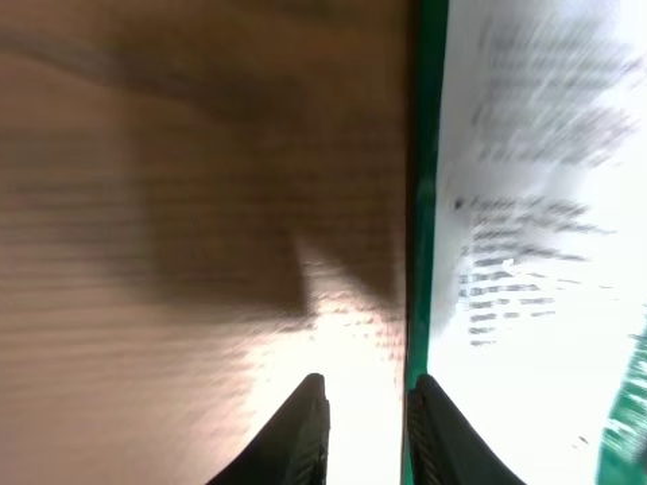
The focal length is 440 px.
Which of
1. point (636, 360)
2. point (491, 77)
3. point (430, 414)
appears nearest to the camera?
point (430, 414)

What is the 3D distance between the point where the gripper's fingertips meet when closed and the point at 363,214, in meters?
0.041

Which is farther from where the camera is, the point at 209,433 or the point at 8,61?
the point at 209,433

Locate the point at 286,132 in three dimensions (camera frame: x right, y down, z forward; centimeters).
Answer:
(-0.8, -2.4, 9.5)

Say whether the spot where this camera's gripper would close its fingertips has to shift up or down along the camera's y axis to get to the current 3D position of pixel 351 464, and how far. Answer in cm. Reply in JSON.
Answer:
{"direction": "down", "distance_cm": 2.9}

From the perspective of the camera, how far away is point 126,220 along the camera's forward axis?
98 millimetres

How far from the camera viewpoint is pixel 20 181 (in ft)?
0.310

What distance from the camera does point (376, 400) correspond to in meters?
0.118

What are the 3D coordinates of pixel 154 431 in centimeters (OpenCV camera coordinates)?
(-4.3, 4.8, 11.5)

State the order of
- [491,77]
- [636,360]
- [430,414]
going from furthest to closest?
1. [636,360]
2. [491,77]
3. [430,414]

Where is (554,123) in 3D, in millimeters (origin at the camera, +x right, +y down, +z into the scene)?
(53, -28, 96)

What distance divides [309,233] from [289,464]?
0.172 ft

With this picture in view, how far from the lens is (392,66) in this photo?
92mm

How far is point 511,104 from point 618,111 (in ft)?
0.086

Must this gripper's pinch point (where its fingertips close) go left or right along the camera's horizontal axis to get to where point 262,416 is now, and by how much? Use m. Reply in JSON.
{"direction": "left", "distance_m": 0.024}

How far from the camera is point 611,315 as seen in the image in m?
0.111

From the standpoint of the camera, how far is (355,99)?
9.4cm

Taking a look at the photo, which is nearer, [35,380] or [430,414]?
[430,414]

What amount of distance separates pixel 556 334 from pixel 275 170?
0.279 ft

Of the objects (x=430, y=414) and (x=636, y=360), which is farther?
(x=636, y=360)

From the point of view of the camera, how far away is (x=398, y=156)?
0.322ft

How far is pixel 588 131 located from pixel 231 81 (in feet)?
0.266

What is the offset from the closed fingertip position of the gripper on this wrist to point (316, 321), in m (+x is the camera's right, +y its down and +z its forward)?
(-0.010, -0.014, 0.015)

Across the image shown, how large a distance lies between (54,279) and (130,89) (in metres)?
0.045

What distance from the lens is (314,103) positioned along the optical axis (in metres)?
0.094

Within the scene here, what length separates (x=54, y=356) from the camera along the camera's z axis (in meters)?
0.107

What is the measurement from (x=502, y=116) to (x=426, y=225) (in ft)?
0.099
